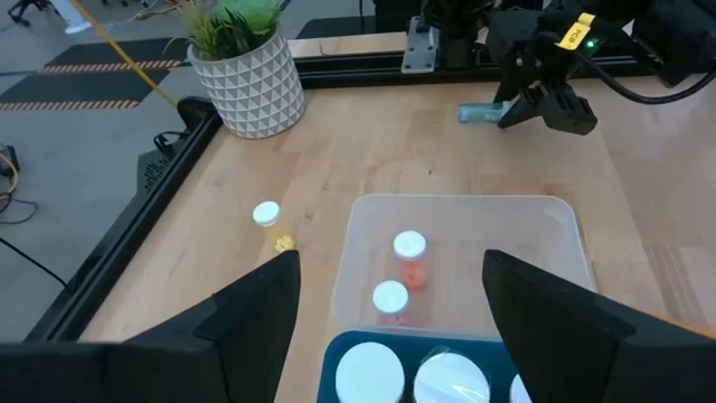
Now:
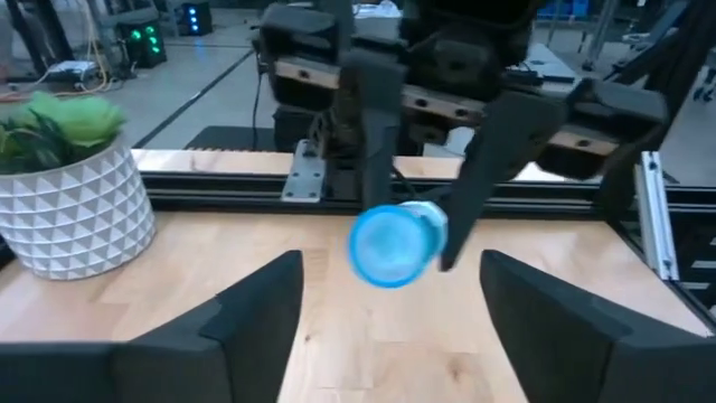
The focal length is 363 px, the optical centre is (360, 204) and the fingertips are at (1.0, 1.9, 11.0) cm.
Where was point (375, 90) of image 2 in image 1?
out of view
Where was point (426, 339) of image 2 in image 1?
[526, 173]
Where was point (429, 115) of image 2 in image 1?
out of view
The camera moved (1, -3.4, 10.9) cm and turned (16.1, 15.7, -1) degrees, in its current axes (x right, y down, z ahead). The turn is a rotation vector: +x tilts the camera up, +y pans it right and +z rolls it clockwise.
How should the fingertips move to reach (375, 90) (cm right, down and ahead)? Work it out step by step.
In image 1: out of view, so can't triangulate
Depth by eye ~ 15.3 cm
Right of the camera = (x - centre x) * depth / focal length = (375 - 360) * 15.3 / 363 = 0.6 cm
Down from the camera = (y - centre y) * depth / focal length = (90 - 204) * 15.3 / 363 = -4.8 cm
Offset = (right, down, depth) - fingertips = (0.6, -4.8, 15.3) - (1.0, 1.9, 11.0) = (-0.4, -6.7, 4.3) cm
Between the fingers? no
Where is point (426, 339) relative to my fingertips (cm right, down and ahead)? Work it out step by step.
In image 1: (526, 173)
Lens distortion: small
Corrected for the turn = (526, 173) rotated by (-16.1, -15.7, 1) degrees = (417, 277)
Shift in y = 277 - 339 = -62 px
Pixels from centre = 277 - 204 = 73 px
Depth = (focal length * move down - pixels from centre * move ahead) / shift = (363 * (-3.4) - 73 * 10.9) / (-62) = (-1234.2 - 795.7) / (-62) = -2029.9 / (-62) = 32.7 cm
Right of the camera = (x - centre x) * depth / focal length = (426 - 360) * 32.7 / 363 = 5.9 cm
Down from the camera = (y - centre y) * depth / focal length = (339 - 204) * 32.7 / 363 = 12.2 cm
Offset = (right, down, depth) - fingertips = (5.9, 12.2, 32.7) - (1.0, 1.9, 11.0) = (4.9, 10.3, 21.7) cm
Between the fingers? no
